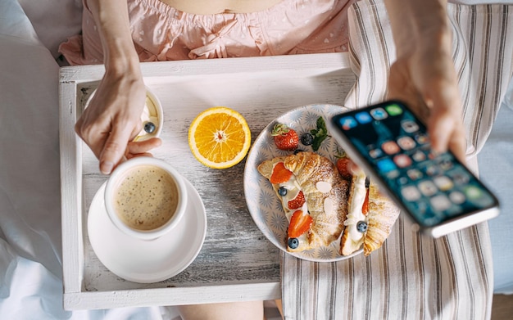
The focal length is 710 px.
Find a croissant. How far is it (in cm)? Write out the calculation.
Location: (315, 198)
Edges: (293, 155), (327, 245)
Size in pixels = sqrt((327 - 293)^2 + (245 - 155)^2) = 96 px
Real size ≈ 11.1 cm
Depth = focal length * real size / size in pixels = 710 * 11.1 / 96 = 82.1 cm
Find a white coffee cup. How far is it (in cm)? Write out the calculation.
Location: (145, 197)
Edges: (112, 172), (178, 223)
Size in pixels = sqrt((178 - 112)^2 + (223 - 172)^2) = 83 px
Real size ≈ 8.8 cm
Depth = focal length * real size / size in pixels = 710 * 8.8 / 83 = 75.3 cm
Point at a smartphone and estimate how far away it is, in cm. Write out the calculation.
Location: (413, 168)
Edges: (341, 114), (480, 222)
Size in pixels = sqrt((480 - 341)^2 + (222 - 114)^2) = 176 px
Real size ≈ 16.1 cm
Depth = focal length * real size / size in pixels = 710 * 16.1 / 176 = 64.9 cm
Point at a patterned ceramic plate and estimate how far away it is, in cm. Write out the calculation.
Location: (265, 191)
Edges: (282, 249), (292, 110)
Size in pixels = sqrt((292 - 282)^2 + (249 - 110)^2) = 139 px
Real size ≈ 16.6 cm
Depth = focal length * real size / size in pixels = 710 * 16.6 / 139 = 84.8 cm
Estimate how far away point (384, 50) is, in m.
0.837
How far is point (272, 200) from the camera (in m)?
0.841
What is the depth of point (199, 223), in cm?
81.8
